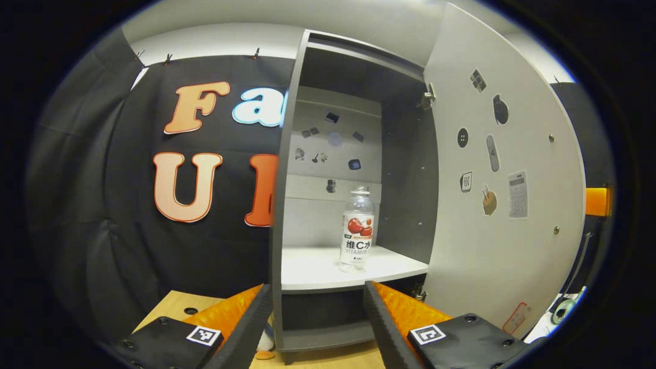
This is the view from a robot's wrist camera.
the depth at the shelf at (342,268) (centimeters)? Just the number.

16.3

what depth is the spot at (200,75) at
Answer in centimeters. Just the number.

28.8

Between the spot at (231,213) and the spot at (320,279), which is nearer the lens?

spot at (320,279)

